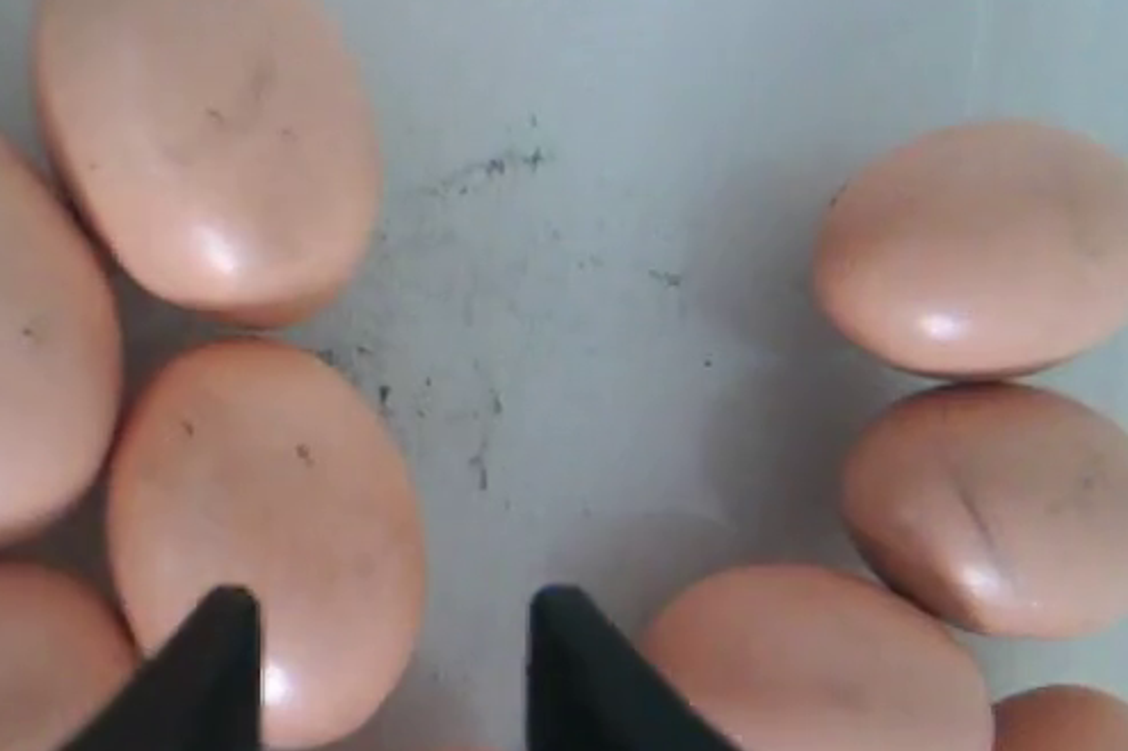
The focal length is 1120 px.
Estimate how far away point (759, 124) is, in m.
0.203
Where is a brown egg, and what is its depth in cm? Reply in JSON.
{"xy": [204, 110], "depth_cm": 13.9}
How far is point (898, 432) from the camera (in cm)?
18.4
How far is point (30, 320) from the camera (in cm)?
13.0
